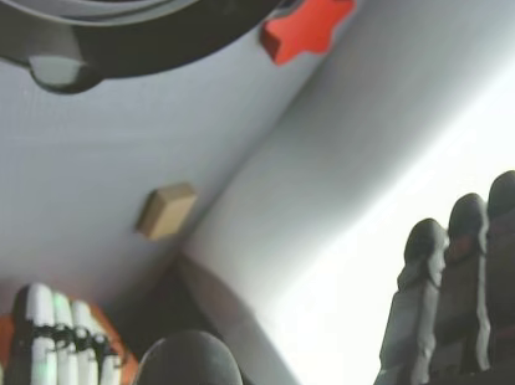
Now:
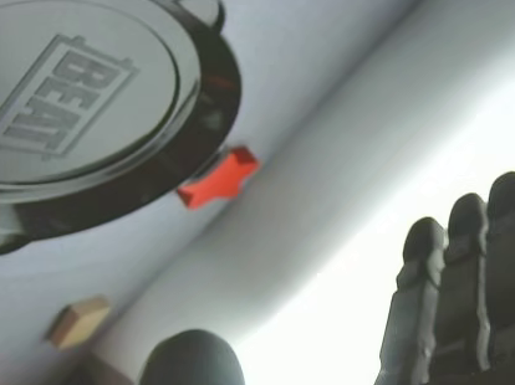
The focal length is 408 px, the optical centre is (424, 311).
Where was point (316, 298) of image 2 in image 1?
[412, 189]
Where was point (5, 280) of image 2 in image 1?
[85, 144]
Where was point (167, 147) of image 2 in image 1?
out of view
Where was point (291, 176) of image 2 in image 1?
[390, 29]
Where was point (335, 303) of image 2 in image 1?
[434, 195]
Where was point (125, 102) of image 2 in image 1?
out of view
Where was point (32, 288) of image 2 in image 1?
[115, 161]
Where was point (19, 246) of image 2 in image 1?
[92, 84]
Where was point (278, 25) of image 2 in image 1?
out of view
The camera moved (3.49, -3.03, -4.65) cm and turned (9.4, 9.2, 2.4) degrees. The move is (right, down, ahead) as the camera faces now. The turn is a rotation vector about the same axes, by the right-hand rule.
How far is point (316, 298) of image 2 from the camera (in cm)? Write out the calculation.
In image 1: (412, 189)
Lens distortion: small
With the camera's turn undone = (412, 189) rotated by (-9.4, -9.2, -2.4) degrees = (343, 260)
Disparity in y = 260 - 298 = -38 px
Pixels from centre = 260 - 311 = -51 px
Depth = (focal length * move down - pixels from centre * move ahead) / disparity = (408 * (-3.03) - (-51) * (-4.65)) / (-38) = (-1236.24 - 237.15) / (-38) = -1473.39 / (-38) = 38.8 cm
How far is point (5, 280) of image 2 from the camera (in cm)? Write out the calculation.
In image 1: (85, 144)
Lens distortion: too large to triangulate
Depth by eye: about 25.5 cm
